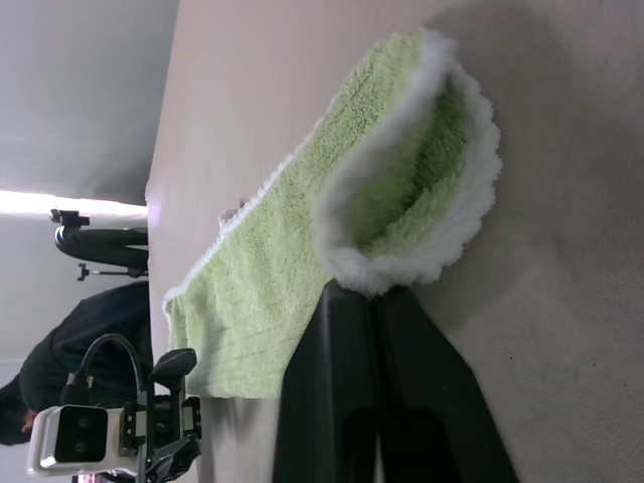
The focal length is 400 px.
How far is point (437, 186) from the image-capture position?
98 millimetres

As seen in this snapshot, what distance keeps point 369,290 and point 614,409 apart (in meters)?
0.063

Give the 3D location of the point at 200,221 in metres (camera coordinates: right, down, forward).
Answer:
(-0.125, -0.022, 0.426)

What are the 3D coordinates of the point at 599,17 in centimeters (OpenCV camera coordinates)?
(6.4, -5.1, 9.0)

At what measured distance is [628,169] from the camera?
0.278 feet

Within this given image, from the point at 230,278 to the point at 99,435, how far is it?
180mm

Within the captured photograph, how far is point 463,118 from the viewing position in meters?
0.095

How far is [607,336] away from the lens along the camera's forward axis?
0.288 ft

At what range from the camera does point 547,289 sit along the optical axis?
3.87 inches

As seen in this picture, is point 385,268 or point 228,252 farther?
point 228,252

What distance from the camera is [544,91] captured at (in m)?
0.098

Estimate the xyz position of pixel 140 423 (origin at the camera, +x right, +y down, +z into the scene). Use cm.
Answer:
(-14.1, 14.4, 31.3)

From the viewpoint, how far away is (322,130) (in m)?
0.154

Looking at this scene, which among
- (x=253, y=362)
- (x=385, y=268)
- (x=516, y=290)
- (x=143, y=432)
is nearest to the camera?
(x=385, y=268)

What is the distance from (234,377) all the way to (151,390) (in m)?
0.117

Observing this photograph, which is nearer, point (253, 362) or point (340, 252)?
point (340, 252)

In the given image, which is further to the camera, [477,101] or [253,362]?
[253,362]

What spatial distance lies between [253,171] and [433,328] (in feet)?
0.780

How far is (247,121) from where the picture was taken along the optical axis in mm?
299

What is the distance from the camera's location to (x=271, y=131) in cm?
25.9

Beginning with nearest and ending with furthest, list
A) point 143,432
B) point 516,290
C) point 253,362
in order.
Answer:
1. point 516,290
2. point 253,362
3. point 143,432

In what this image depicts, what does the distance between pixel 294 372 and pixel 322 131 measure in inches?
4.32
